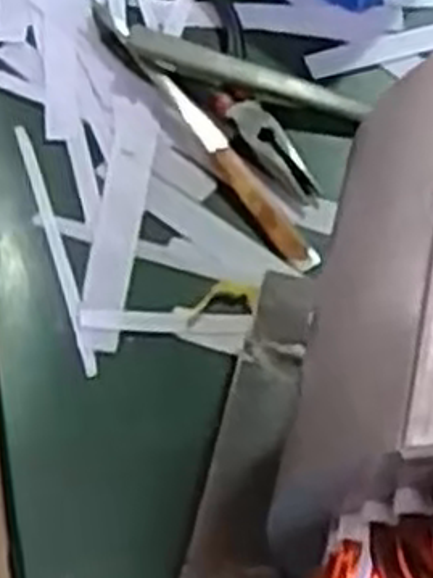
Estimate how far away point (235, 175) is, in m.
0.42
